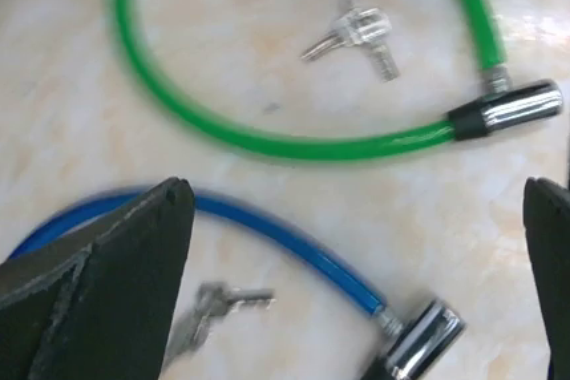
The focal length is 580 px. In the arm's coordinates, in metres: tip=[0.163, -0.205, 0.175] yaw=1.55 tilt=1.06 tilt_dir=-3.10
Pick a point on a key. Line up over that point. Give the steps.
Key: pixel (363, 27)
Where the gripper would land: (390, 214)
Error right in the image ≈ -0.015 m
Error up in the image ≈ 0.105 m
Image right, in the arm's axes = (cos(yaw), sin(yaw)) = (cos(1.55), sin(1.55)) = (0.021, 1.000)
Image up, in the arm's axes = (-sin(yaw), cos(yaw)) = (-1.000, 0.021)
Move = error right · image right + error up · image up = -0.015 · (0.021, 1.000) + 0.105 · (-1.000, 0.021) = (-0.105, -0.013) m
New position = tip + move = (0.163, -0.205) + (-0.105, -0.013) = (0.058, -0.218) m
Distance to move = √((-0.105)² + (-0.013)²) = 0.106 m
Lined up before the move (within 0.02 m)? 0.106 ≥ 0.02, so no
